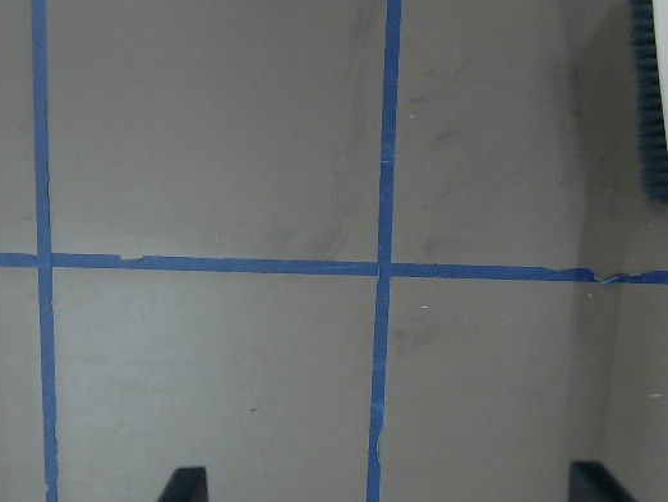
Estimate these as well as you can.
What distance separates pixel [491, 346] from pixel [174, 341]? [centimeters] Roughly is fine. Roughly 23cm.
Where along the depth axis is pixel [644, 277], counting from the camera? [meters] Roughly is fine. Roughly 0.43m.
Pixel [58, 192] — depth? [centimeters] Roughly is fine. Roughly 42cm.
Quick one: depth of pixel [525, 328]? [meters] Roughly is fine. Roughly 0.43m.
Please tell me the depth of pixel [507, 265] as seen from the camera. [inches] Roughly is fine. Roughly 17in.
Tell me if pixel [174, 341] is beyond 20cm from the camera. Yes.
